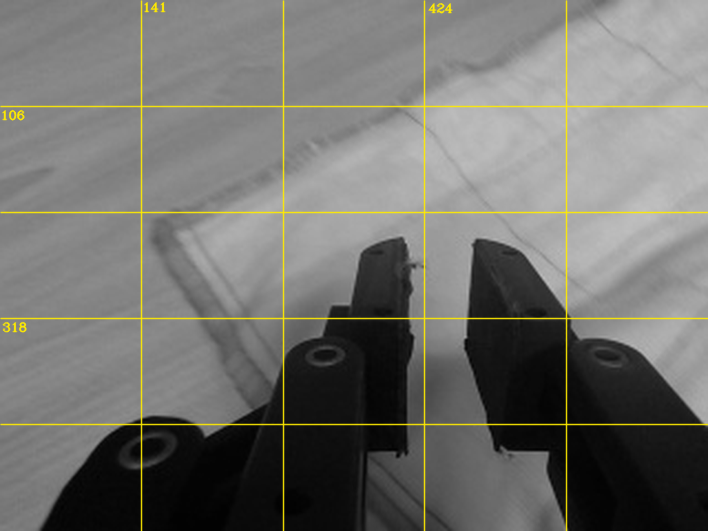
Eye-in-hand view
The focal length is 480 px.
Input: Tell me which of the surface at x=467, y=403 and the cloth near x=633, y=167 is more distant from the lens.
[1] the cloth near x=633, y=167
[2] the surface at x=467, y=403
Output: 1
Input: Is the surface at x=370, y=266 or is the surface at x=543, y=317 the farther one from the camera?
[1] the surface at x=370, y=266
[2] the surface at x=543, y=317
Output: 1
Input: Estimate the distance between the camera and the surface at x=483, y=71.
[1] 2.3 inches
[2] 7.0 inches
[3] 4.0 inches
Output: 2
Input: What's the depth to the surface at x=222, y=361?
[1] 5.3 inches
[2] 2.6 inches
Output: 1
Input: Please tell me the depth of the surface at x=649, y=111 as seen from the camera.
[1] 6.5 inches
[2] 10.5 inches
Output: 1
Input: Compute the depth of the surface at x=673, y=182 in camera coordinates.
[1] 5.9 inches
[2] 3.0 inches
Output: 1
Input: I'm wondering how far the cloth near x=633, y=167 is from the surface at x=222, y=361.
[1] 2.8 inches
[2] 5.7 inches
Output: 2
